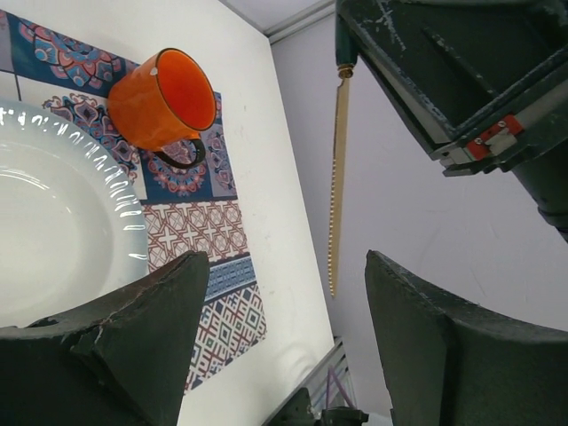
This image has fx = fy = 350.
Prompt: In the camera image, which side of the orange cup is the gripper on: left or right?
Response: Right

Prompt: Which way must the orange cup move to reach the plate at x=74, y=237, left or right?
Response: Left

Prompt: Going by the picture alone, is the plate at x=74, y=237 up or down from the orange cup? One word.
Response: Down

